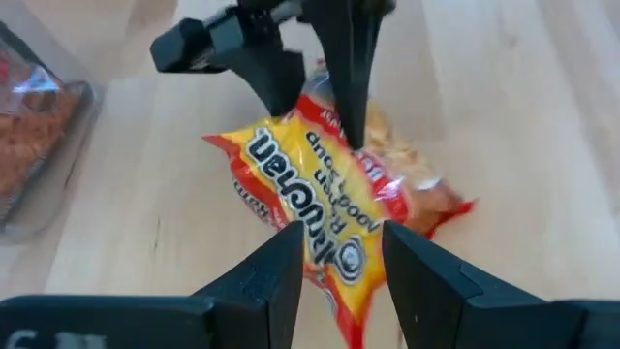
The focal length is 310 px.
Input: How far does the TCP still need to travel forward to reach the level of the packet at [317, 183]? Use cm. Answer in a sentence.
Output: The packet at [317, 183] is 3.9cm ahead.
